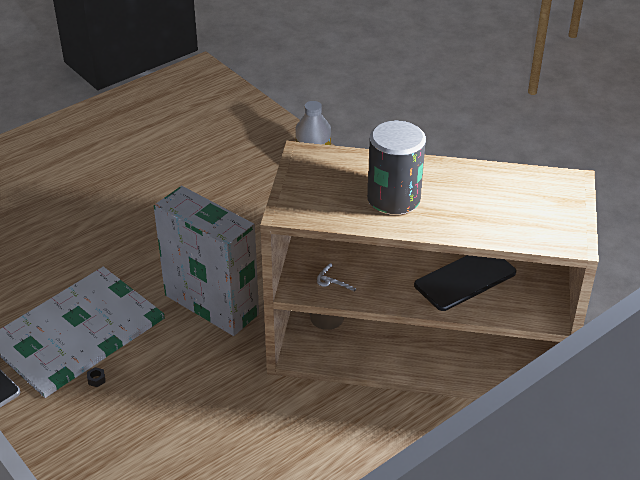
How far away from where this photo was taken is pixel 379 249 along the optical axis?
164.4 cm

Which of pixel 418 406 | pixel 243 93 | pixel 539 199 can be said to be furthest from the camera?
pixel 243 93

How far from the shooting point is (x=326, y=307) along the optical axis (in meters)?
1.551

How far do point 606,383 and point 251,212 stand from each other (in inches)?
37.16

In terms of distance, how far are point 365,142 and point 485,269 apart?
158.5 cm

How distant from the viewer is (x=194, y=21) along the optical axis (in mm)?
3440

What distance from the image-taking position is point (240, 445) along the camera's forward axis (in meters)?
1.563

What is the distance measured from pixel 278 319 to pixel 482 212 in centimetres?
35.4

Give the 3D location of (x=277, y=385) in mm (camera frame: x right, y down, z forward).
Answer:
(-64, 221, 1648)

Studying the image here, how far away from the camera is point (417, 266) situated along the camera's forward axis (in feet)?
5.302

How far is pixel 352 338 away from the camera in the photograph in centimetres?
170.2

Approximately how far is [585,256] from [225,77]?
3.550 feet

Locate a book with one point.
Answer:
(75, 330)

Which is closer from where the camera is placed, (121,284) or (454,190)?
(454,190)

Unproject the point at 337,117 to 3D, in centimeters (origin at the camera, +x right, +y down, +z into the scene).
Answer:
(5.2, -36.5, 324.0)

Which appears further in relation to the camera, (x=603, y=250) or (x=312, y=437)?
(x=603, y=250)

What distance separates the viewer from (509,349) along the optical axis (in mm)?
1686

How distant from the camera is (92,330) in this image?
171.7cm
